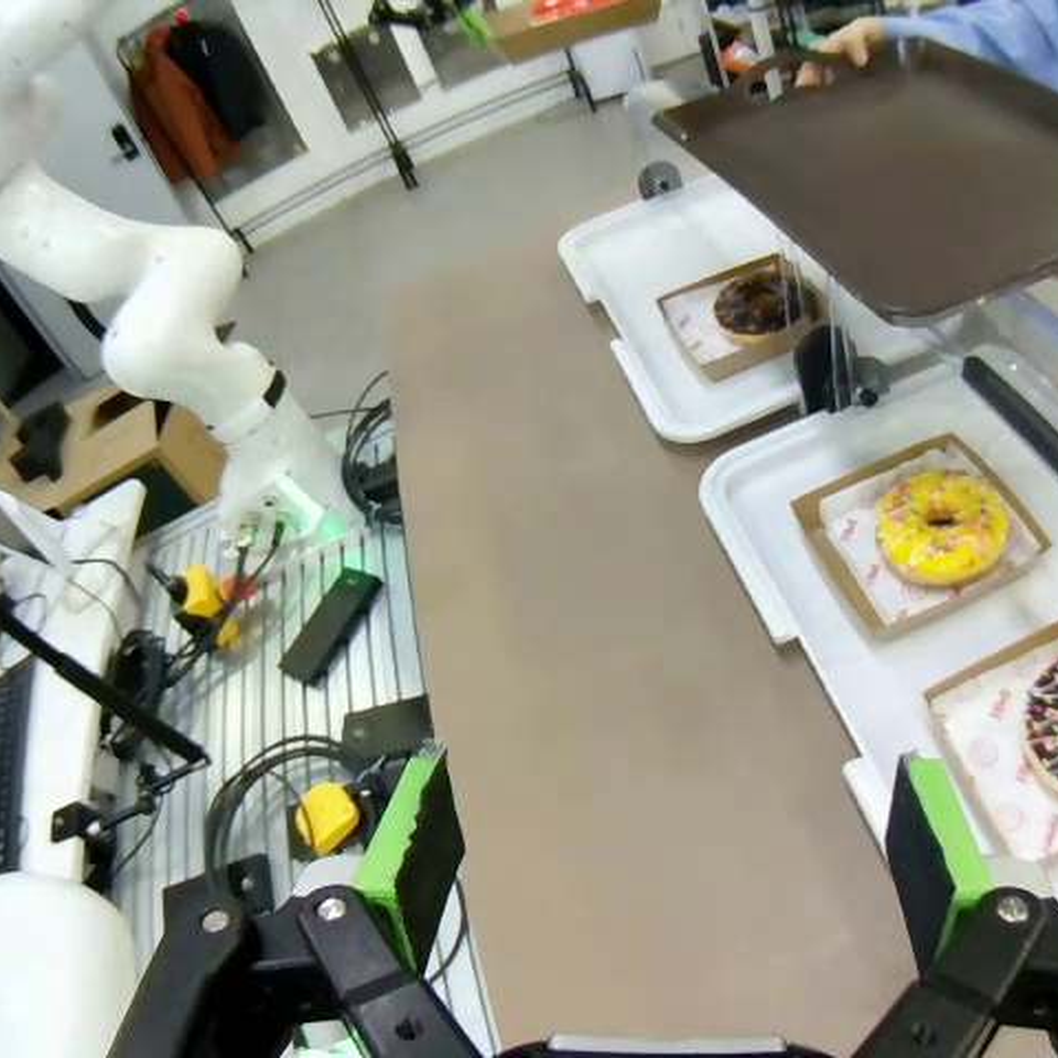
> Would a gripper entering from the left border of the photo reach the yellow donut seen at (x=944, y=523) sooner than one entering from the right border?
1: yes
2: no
2: no
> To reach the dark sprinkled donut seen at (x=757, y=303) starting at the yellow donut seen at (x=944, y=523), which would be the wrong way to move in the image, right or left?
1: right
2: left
1: right
